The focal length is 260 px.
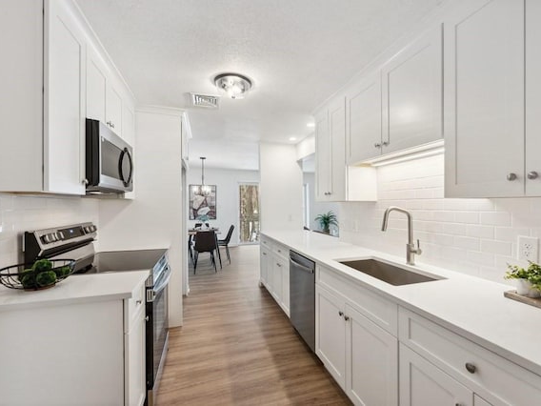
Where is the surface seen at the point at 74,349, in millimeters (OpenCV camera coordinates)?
(-938, 705, 1313)

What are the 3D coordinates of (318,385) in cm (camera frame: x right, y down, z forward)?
(36, 133, 189)

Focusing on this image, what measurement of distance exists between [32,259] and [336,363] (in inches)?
79.2

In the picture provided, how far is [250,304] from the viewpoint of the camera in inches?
135

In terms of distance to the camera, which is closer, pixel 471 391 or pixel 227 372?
pixel 471 391

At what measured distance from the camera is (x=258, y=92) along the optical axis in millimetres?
2459

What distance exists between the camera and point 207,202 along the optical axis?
7882 mm

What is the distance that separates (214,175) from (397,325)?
23.7 feet

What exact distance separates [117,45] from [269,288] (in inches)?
120

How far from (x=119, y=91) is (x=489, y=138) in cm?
257

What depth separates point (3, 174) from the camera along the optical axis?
118cm

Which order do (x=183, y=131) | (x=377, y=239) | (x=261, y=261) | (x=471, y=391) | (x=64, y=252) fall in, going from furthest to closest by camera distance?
(x=261, y=261) → (x=183, y=131) → (x=377, y=239) → (x=64, y=252) → (x=471, y=391)

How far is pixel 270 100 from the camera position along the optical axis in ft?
8.60

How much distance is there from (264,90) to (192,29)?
2.97 ft

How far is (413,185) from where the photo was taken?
1.92 metres

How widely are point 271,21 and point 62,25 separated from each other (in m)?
1.05

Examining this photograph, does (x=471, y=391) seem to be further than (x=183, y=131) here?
No

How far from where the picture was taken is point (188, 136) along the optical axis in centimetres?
383

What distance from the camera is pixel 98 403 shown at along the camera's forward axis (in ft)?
4.37

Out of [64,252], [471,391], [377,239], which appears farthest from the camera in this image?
[377,239]

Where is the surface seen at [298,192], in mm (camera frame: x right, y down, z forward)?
(482, -181, 4332)

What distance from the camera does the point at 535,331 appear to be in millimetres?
839

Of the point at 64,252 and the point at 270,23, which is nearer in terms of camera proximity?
the point at 270,23
